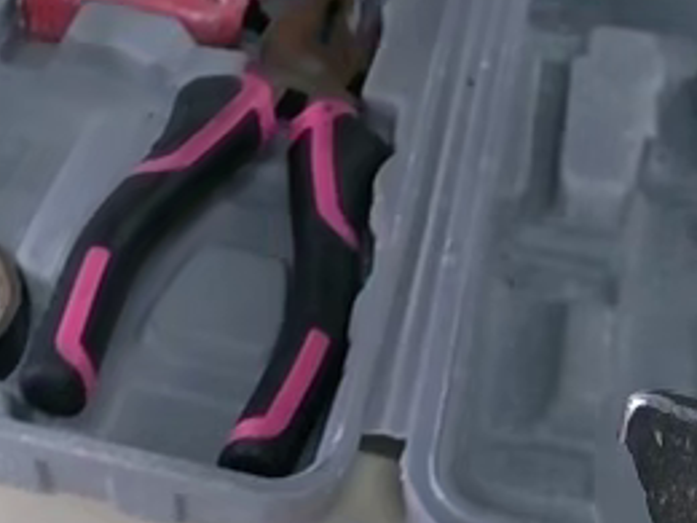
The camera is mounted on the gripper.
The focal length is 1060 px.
* **nearer the camera, the spot at <213, 438> or the spot at <615, 97>:** the spot at <213, 438>
* **camera-to-spot at <245, 116> distance:** 9.7 inches
* **distance the spot at <213, 438> to the spot at <682, 462>:** 4.4 inches
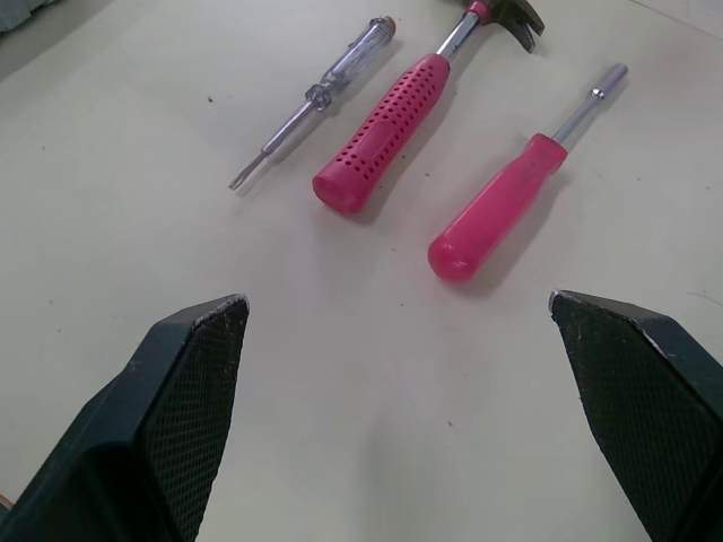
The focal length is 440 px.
* **nearer the camera, the spot at <205, 363> or the spot at <480, 174>:** the spot at <205, 363>
* **camera-to-hammer located at <397, 125> distance:** 7.7 inches
* **distance the spot at <385, 90> to the hammer located at <397, 125>:** 1.2 inches
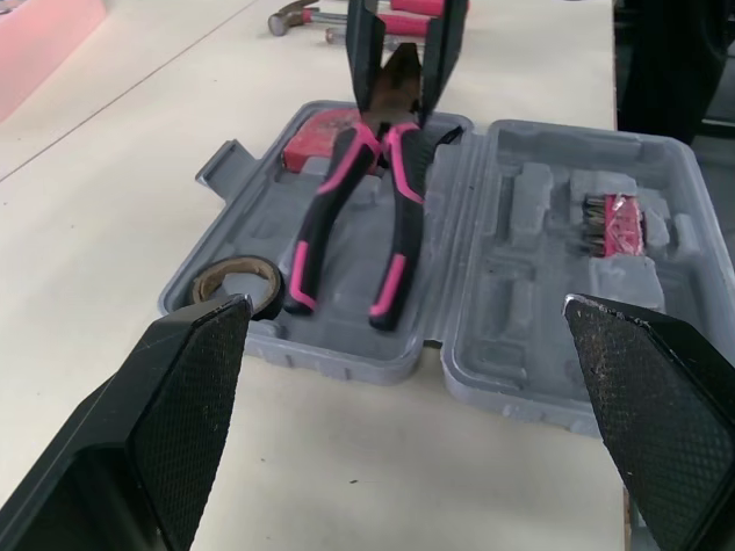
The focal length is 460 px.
* **nearer the camera, the spot at <11, 229> or the spot at <148, 58>:** the spot at <11, 229>
* **camera-to-red tape measure located at <315, 139> distance:** 11.4 inches
* **distance the red tape measure located at <315, 139> to the spot at <139, 233>:** 4.7 inches
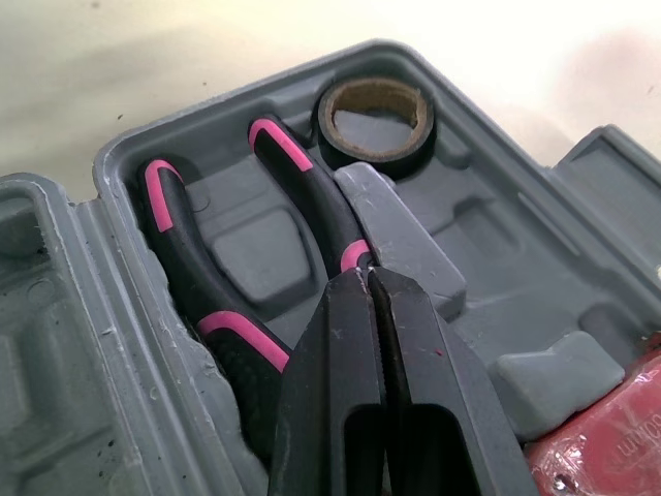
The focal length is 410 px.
* **camera-to-spot at <541, 195> distance:** 4.8 inches
* **distance the pliers located at <309, 195> to the tape roll located at <372, 152>:** 1.1 inches
